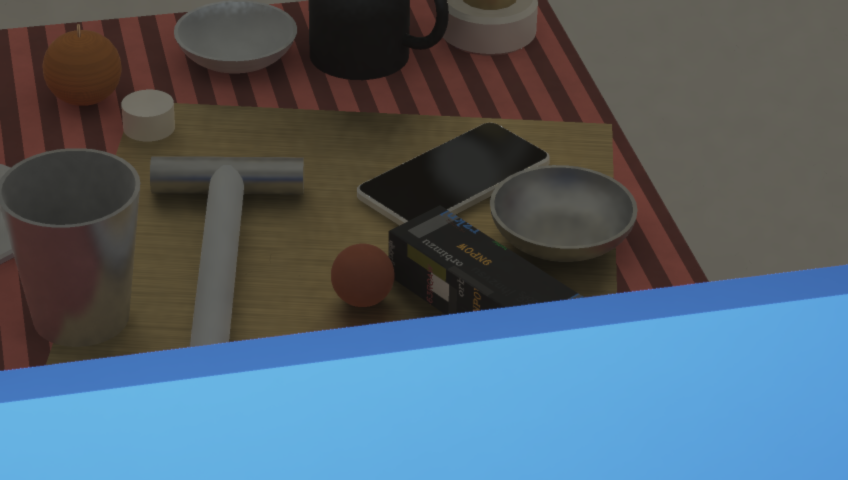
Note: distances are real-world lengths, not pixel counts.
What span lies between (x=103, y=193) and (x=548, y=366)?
1.869 ft

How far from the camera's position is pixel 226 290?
1.359m

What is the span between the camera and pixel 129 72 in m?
1.629

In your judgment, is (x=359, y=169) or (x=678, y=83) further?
(x=678, y=83)

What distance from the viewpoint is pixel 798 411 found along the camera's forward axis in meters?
0.904

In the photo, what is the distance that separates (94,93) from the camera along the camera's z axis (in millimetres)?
1562

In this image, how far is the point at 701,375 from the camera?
878mm

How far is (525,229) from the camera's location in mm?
1455

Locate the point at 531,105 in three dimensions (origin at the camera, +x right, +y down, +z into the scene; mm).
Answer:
(84, -105, 1600)

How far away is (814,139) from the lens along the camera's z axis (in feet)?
10.474

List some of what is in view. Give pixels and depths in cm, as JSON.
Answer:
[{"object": "cup", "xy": [73, 258], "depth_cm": 128.9}]

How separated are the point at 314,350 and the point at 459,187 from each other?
666 millimetres

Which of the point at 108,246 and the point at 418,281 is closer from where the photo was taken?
the point at 108,246

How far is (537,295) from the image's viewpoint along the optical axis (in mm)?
1333

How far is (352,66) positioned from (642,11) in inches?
77.25

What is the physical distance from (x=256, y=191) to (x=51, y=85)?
20.1 cm

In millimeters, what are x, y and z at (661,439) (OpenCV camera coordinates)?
(104, 87, 894)

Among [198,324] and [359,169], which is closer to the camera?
[198,324]
